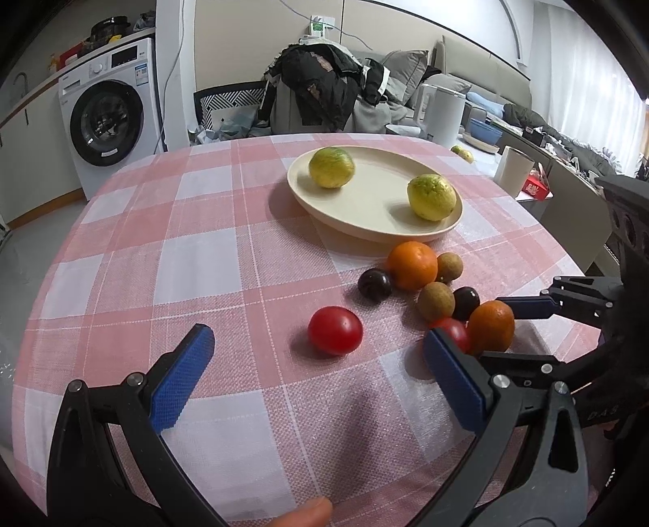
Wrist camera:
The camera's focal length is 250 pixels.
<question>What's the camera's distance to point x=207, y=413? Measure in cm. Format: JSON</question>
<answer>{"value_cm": 11.7}</answer>
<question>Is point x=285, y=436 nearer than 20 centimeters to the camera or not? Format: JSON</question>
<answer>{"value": true}</answer>
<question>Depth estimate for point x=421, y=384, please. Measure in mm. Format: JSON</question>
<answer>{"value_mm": 137}</answer>
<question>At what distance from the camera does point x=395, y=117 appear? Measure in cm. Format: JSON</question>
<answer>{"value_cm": 116.5}</answer>
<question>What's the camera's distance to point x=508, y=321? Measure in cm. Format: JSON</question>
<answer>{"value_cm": 12.6}</answer>
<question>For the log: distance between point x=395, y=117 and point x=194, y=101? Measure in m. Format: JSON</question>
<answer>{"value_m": 1.342}</answer>
